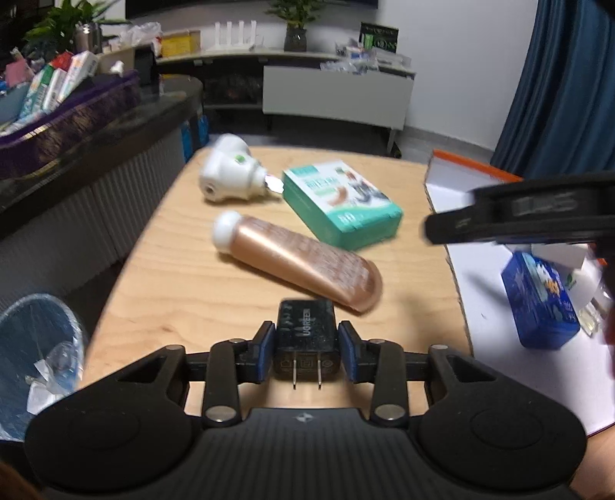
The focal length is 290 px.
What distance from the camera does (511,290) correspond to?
0.211m

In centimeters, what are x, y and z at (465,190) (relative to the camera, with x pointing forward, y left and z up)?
(33.0, -21.0, 9.6)

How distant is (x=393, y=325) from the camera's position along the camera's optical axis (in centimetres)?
19.1

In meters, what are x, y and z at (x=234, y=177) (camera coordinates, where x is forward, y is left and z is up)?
(0.248, 0.066, 0.079)

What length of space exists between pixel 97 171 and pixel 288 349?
288mm

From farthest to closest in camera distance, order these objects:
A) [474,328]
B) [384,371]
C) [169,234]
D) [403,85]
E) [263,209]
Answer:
[403,85]
[263,209]
[169,234]
[474,328]
[384,371]

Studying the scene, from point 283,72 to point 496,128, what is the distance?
1.388 m

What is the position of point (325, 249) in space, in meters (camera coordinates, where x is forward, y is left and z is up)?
(0.207, -0.014, 0.010)

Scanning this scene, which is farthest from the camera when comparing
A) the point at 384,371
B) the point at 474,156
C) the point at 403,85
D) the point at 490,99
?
the point at 474,156

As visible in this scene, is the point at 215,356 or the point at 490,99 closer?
the point at 215,356

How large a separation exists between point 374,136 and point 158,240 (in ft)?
4.804

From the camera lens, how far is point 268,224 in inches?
8.21

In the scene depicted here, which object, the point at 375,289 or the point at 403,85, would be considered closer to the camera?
the point at 375,289

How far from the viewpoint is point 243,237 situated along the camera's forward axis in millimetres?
201

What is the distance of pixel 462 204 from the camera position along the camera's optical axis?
0.312m

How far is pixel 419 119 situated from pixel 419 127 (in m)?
0.060

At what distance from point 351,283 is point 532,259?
0.594ft

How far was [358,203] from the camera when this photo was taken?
0.774 ft

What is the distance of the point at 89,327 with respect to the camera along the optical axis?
0.360 m

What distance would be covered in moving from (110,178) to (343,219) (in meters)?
0.333

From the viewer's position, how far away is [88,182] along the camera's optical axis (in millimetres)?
240

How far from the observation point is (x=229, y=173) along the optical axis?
9.69 inches

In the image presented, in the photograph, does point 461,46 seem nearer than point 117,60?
No
